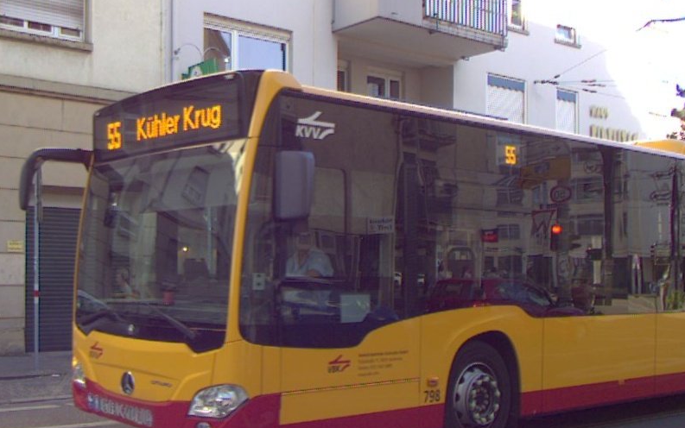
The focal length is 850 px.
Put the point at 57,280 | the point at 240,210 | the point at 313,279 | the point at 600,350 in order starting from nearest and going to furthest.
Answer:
the point at 313,279 → the point at 240,210 → the point at 600,350 → the point at 57,280

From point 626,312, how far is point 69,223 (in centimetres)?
1002

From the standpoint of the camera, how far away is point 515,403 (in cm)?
784

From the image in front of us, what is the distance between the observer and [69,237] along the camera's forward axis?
1536 cm

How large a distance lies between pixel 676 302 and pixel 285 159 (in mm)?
5342

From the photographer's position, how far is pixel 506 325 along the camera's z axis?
25.5 ft

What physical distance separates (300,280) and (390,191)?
1066mm

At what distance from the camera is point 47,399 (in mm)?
10031

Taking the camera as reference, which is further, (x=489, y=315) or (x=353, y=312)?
(x=489, y=315)

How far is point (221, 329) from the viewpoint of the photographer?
258 inches

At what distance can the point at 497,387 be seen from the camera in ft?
25.4

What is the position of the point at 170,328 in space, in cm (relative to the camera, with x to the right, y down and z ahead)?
(-145, 93, 704)

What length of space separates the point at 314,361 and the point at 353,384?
43 centimetres

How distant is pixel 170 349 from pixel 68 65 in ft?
31.9

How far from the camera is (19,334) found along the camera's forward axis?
560 inches

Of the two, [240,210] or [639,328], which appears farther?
[639,328]

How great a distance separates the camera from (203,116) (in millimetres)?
7212

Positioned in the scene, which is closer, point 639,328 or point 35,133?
point 639,328

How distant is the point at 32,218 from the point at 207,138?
8807mm

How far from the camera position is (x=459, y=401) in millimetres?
7315

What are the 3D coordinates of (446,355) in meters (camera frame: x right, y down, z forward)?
(0.82, 1.12, 7.14)

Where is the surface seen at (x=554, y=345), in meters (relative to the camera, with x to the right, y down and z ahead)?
(1.92, 1.18, 8.28)

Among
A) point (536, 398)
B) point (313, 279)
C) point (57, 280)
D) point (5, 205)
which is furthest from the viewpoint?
point (57, 280)
